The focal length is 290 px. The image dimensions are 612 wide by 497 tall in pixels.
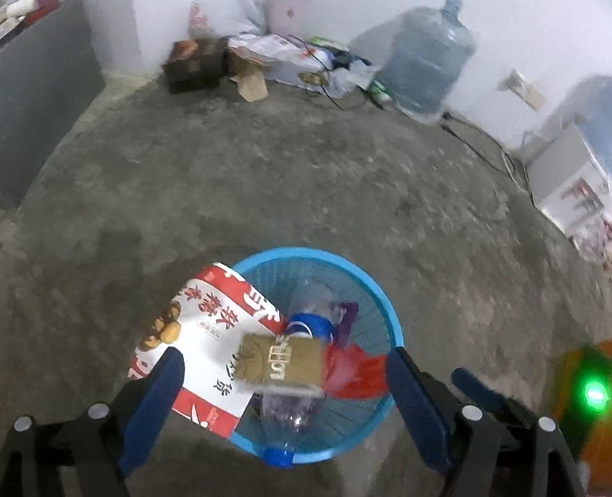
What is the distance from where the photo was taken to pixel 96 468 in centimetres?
4.4

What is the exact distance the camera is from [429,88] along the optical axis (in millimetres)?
825

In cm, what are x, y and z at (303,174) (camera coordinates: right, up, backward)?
(-0.3, 17.4, -67.8)

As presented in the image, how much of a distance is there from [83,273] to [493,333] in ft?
3.074

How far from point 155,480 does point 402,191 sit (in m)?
0.832

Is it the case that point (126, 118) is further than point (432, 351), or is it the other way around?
point (126, 118)

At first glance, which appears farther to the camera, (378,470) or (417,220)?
(417,220)

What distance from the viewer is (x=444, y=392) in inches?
3.54

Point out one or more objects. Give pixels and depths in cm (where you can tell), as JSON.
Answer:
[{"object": "concrete floor", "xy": [329, 185], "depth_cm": 67.9}, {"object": "blue cap", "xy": [281, 454]}, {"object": "blue basket", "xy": [391, 318]}, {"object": "large red-and-white snack bag", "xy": [205, 337]}, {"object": "small gold carton", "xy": [281, 361]}]

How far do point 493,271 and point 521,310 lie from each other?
0.483ft

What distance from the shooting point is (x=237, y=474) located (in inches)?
14.79

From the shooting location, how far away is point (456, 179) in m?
0.811

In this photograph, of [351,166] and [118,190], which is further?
[351,166]

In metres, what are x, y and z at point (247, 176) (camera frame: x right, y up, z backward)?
(-0.129, 0.166, -0.646)

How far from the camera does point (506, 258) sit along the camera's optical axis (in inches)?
28.37

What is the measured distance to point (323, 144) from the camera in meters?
0.742

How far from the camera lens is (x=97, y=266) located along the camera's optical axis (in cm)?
48.2

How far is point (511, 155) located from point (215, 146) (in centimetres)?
118.9
